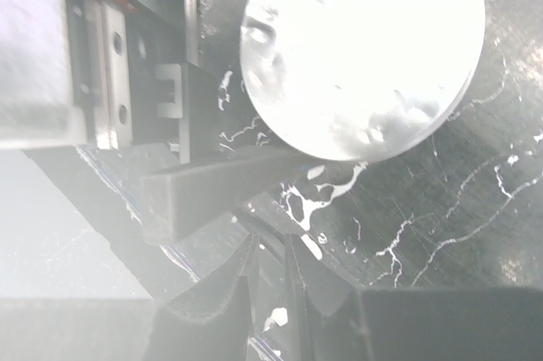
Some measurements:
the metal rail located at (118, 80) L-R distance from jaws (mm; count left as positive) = 45
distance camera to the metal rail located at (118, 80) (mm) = 103
